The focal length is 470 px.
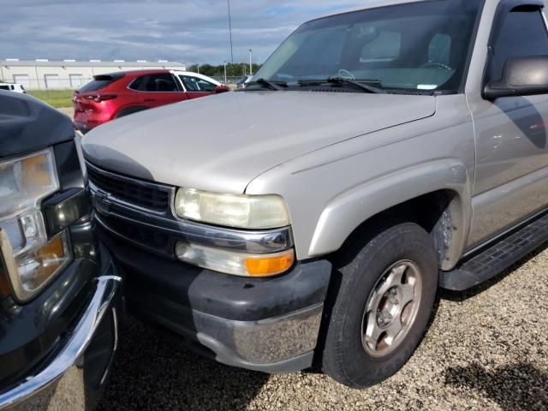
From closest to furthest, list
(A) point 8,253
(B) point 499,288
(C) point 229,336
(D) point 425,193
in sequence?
1. (A) point 8,253
2. (C) point 229,336
3. (D) point 425,193
4. (B) point 499,288

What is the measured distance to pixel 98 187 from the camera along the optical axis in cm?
241

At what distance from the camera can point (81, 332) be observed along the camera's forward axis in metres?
1.47

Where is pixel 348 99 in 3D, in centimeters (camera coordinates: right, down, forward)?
(41, -58, 258)

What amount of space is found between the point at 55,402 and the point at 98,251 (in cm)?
62

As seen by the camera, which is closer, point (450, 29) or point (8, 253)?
point (8, 253)

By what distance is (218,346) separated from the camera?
1.90 meters

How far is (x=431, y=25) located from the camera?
9.21 feet

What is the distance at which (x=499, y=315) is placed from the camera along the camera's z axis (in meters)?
2.98

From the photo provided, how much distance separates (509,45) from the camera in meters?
2.96

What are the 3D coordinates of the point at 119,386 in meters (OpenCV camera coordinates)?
(-0.81, 0.94, 2.44)

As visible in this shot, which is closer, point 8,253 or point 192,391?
point 8,253

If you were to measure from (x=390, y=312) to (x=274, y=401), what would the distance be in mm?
730

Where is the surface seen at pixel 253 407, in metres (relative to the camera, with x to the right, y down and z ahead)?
(-0.10, 0.98, 2.27)

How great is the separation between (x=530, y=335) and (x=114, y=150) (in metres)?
2.57

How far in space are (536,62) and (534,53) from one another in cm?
89

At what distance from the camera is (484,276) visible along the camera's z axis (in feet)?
9.01

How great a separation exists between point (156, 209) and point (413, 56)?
5.86 ft

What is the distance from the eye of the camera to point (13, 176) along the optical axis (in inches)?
51.5

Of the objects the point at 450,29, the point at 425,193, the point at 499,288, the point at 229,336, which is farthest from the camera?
the point at 499,288

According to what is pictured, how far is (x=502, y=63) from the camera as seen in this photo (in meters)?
2.87

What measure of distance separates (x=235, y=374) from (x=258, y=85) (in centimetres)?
202

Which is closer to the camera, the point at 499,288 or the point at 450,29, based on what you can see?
the point at 450,29
